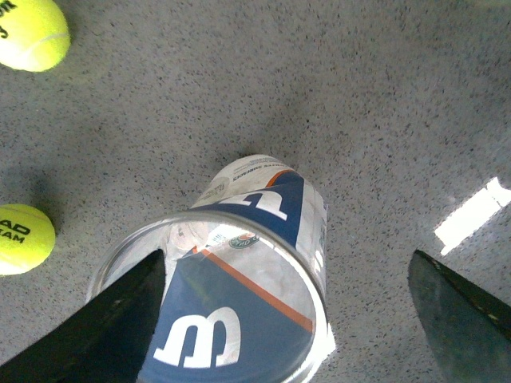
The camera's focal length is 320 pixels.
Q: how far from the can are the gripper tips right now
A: 1.8 cm
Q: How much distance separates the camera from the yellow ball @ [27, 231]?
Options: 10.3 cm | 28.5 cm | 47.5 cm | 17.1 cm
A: 28.5 cm
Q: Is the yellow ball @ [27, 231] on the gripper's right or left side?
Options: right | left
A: left
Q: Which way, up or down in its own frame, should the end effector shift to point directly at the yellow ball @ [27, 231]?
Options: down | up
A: down
